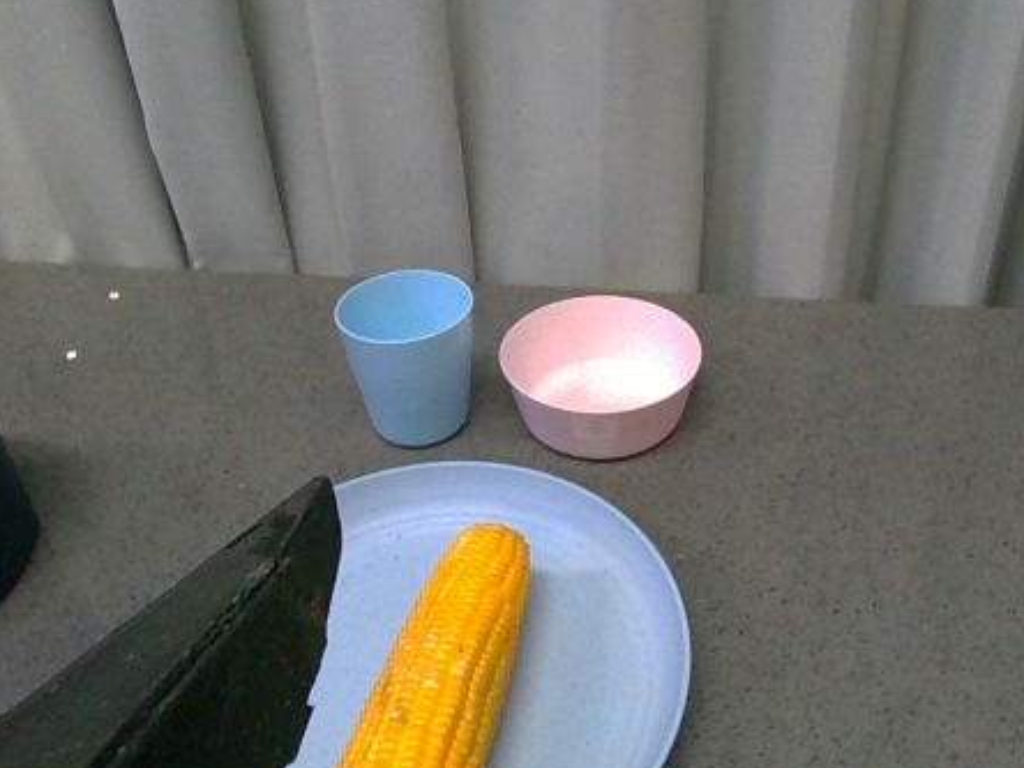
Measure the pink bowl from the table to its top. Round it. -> 4 centimeters
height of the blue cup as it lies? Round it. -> 8 centimeters
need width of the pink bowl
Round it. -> 11 centimeters
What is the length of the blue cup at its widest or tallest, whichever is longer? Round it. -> 10 centimeters
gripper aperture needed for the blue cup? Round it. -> 7 centimeters
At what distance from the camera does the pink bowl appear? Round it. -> 59 centimeters
